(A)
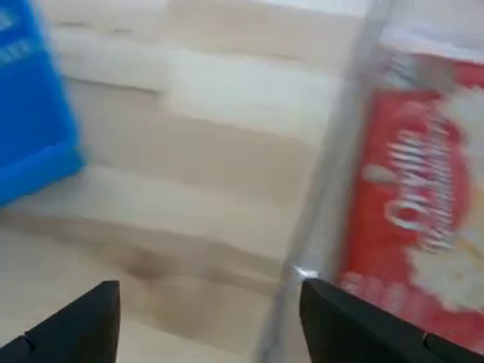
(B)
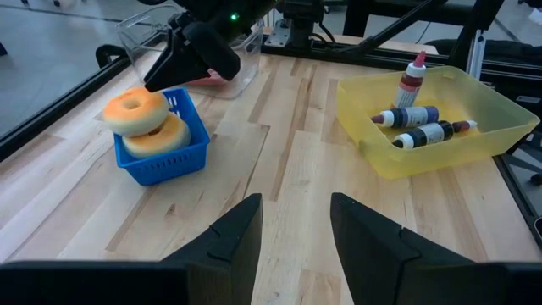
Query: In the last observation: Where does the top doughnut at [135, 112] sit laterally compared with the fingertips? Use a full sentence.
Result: The off-center distance of the top doughnut at [135, 112] from the gripper centerline is 7.3 in to the left.
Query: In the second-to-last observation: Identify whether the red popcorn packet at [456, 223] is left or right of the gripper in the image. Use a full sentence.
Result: The red popcorn packet at [456, 223] lies to the gripper's right.
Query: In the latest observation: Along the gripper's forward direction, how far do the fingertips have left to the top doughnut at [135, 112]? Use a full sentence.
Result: The forward distance from the fingertips along the gripper's pointing direction to the top doughnut at [135, 112] is 9.6 in.
